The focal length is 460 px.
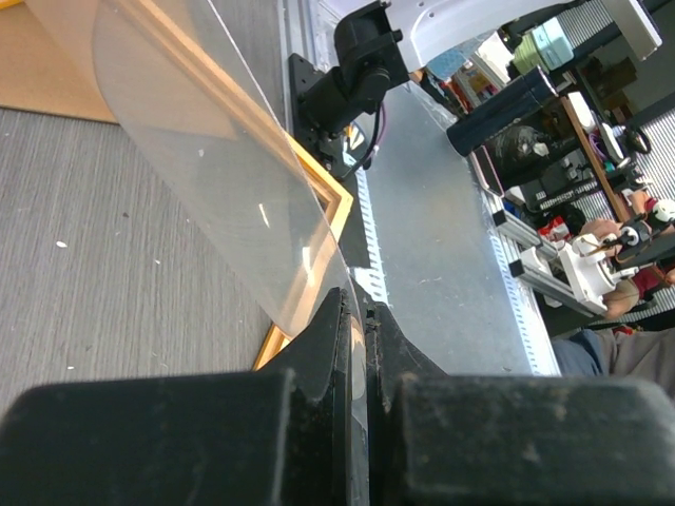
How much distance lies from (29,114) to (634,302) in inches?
123.04

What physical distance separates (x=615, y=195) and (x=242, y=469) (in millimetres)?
2853

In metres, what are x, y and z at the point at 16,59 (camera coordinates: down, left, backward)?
(-0.136, 0.225, -0.337)

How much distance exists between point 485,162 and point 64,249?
2.726 ft

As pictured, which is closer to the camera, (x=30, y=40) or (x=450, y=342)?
(x=30, y=40)

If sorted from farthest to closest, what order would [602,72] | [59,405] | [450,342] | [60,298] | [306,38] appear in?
[602,72] → [306,38] → [450,342] → [60,298] → [59,405]

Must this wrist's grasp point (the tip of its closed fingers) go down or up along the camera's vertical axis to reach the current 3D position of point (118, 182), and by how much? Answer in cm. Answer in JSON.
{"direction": "up", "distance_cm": 7.1}

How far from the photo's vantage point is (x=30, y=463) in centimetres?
3.2

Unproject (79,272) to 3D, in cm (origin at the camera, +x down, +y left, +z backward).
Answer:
(1.3, 16.5, -30.5)

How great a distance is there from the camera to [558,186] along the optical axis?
11.491 ft

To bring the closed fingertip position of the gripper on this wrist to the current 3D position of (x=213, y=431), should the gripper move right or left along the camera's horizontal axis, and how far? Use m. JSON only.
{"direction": "left", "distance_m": 0.017}

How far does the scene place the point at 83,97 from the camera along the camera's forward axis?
14.19 inches

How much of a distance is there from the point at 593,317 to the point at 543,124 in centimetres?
259.2

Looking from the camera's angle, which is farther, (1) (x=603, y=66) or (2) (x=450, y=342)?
(1) (x=603, y=66)

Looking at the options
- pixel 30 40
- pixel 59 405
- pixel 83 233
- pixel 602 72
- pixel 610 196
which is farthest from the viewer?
pixel 602 72

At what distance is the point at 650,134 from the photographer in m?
3.60

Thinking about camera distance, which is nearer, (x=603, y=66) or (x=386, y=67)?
(x=386, y=67)

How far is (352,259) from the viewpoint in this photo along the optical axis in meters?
0.51

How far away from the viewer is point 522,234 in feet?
2.96

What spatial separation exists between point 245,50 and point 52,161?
30.0cm

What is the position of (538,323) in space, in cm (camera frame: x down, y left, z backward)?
(12.9, -36.9, -80.8)

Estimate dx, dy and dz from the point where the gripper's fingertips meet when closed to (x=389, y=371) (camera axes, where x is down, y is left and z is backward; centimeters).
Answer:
(0.4, -0.1, 6.3)

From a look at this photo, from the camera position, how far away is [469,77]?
1338 millimetres

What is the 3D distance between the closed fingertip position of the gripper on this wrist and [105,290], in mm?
229

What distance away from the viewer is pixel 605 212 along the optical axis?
335.7 centimetres

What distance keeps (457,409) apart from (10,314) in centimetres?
30.5

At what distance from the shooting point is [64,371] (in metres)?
0.28
